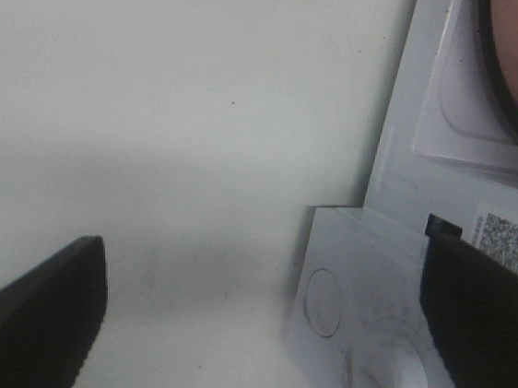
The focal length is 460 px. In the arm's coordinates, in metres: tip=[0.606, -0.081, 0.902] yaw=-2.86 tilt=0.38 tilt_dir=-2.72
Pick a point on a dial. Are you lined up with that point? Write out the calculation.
Dial: pixel (375, 365)
Where the gripper would land: (159, 127)
Error right in the image ≈ 0.068 m
Error up in the image ≈ -0.084 m
Image right, in the arm's axes = (cos(yaw), sin(yaw)) = (cos(-2.86), sin(-2.86)) = (-0.961, -0.278)
Image up, in the arm's axes = (-sin(yaw), cos(yaw)) = (0.278, -0.961)
Move = error right × image right + error up × image up = 0.068 × (-0.961, -0.278) + (-0.084) × (0.278, -0.961) = (-0.089, 0.062) m
New position = tip + move = (0.606, -0.081) + (-0.089, 0.062) = (0.517, -0.019) m
Distance to move = √((-0.089)² + 0.062²) = 0.108 m
Lined up (within 0.02 m)? 0.108 ≥ 0.02, so no
